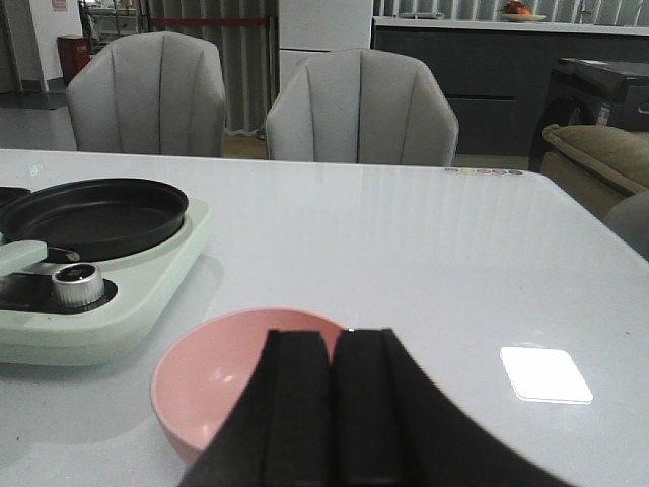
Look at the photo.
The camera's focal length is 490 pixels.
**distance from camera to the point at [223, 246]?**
That's 22.9 inches.

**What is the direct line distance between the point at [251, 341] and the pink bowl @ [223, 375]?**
1.2 inches or so.

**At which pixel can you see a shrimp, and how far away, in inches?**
This image doesn't seem to have a shrimp in it.

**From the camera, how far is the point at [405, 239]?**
Approximately 24.3 inches.

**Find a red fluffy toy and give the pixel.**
I don't see a red fluffy toy.

